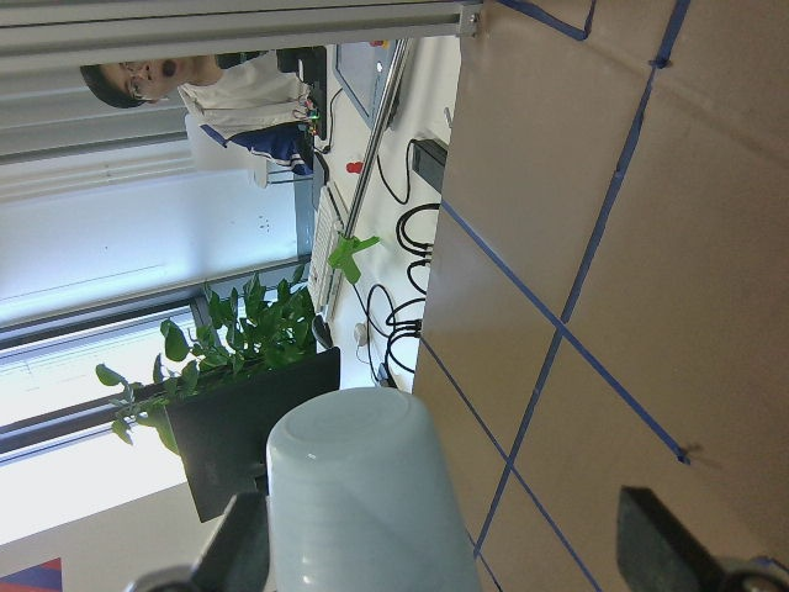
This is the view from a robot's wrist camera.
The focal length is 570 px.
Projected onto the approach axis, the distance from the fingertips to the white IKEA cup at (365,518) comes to 1.0 centimetres.
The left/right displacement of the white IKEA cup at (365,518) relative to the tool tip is 2.1 centimetres to the left.
